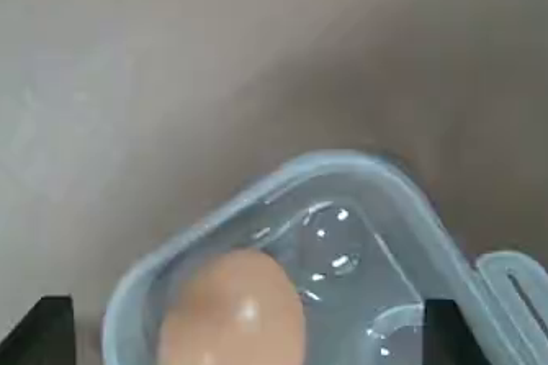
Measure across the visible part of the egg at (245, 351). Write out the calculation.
Actual size ≈ 4.3 cm
Opposite edges: (157, 351), (305, 351)
Size in the image = 305 − 157 = 148 px
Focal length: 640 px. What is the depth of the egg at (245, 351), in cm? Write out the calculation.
Distance from the camera = focal length × actual size ÷ size in the image = 640 × 4.3 ÷ 148 = 18.6 cm
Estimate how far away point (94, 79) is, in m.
0.207
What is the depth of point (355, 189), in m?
0.199
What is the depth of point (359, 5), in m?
0.207
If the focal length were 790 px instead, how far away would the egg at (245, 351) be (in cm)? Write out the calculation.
Distance from the camera = focal length × actual size ÷ size in the image = 790 × 4.3 ÷ 148 = 23.0 cm
